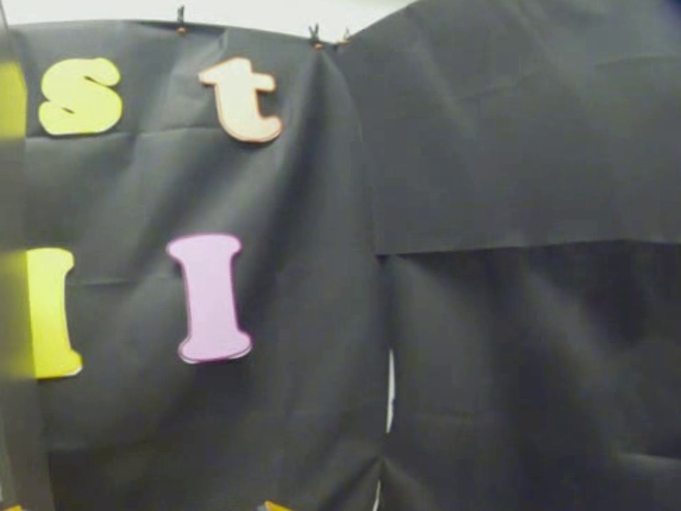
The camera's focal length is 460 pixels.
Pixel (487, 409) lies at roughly 72.7 cm from the camera.
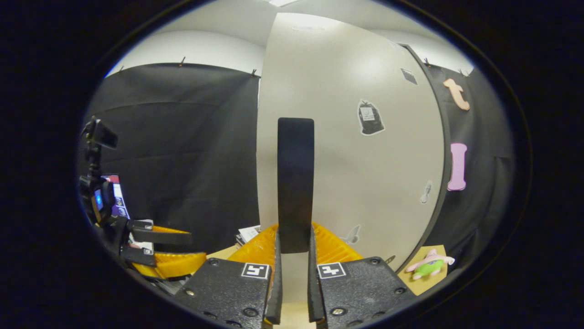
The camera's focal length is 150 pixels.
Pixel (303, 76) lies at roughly 14.7 cm from the camera.
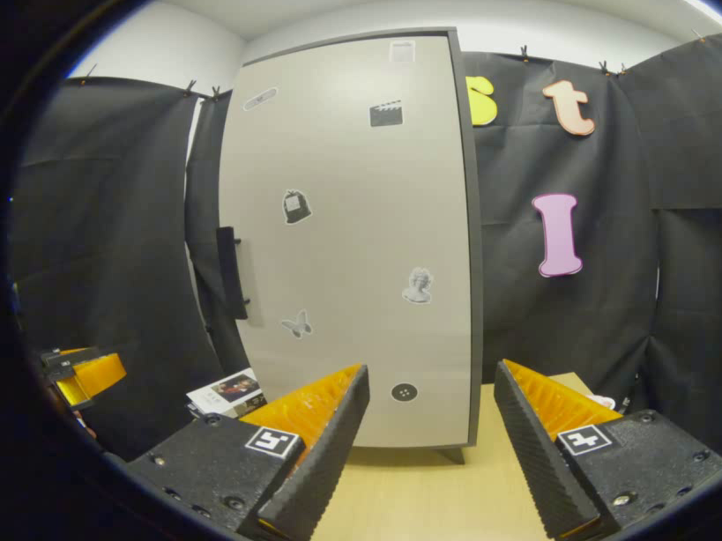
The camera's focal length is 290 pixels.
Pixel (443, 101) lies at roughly 25.4 cm from the camera.
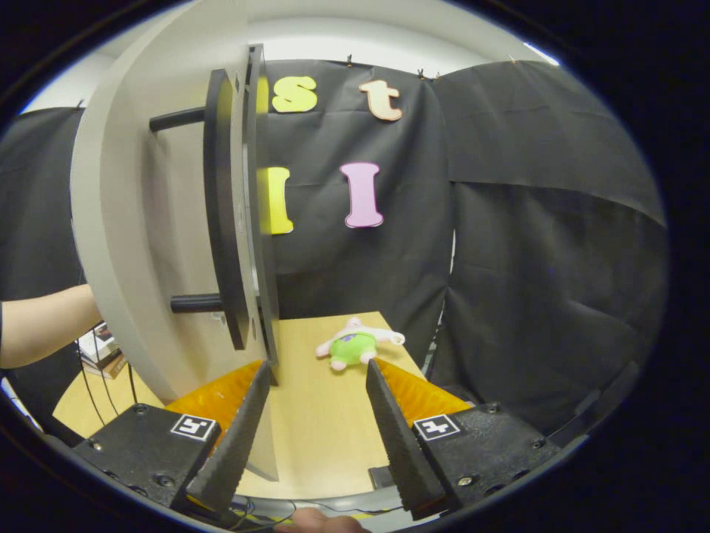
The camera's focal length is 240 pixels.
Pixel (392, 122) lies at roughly 68.9 cm from the camera.
